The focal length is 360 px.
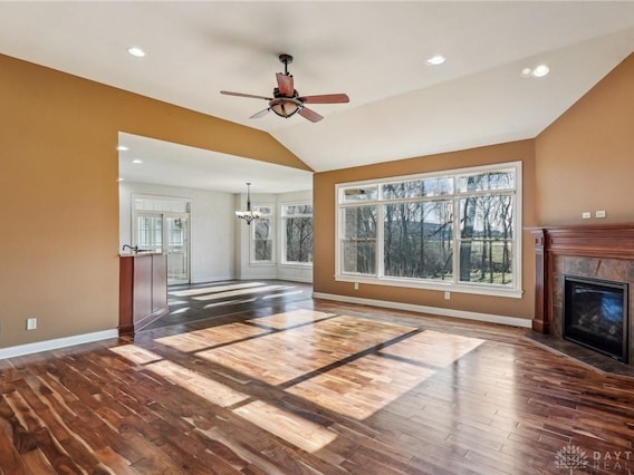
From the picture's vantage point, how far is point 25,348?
13.6 ft

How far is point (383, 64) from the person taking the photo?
408 centimetres

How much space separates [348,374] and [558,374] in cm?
204

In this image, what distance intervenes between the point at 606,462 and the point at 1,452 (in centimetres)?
369

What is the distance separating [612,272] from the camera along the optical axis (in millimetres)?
3875

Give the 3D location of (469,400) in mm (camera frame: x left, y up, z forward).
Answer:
(-1248, -1339, 2933)

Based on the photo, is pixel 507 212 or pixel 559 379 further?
pixel 507 212

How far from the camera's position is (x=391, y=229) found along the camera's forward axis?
6998mm

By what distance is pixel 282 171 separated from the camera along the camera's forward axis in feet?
24.9

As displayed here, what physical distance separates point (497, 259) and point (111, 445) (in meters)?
5.44

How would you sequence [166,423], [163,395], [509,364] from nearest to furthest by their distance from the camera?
[166,423] → [163,395] → [509,364]

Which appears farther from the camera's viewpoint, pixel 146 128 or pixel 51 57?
pixel 146 128

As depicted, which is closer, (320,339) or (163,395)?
(163,395)

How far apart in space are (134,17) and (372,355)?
4089 mm

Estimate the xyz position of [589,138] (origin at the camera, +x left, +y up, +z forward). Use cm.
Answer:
(-319, 115, 417)

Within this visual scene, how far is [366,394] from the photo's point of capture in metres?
3.08

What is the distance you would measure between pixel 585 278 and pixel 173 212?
9396mm

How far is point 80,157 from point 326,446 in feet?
14.5

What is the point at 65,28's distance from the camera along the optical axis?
346cm

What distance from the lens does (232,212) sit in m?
11.6

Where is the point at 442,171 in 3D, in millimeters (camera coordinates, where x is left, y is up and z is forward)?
(-2148, 1134, 6133)

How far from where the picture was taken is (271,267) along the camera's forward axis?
11629 mm

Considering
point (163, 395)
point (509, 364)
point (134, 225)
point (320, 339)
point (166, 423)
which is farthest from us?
point (134, 225)
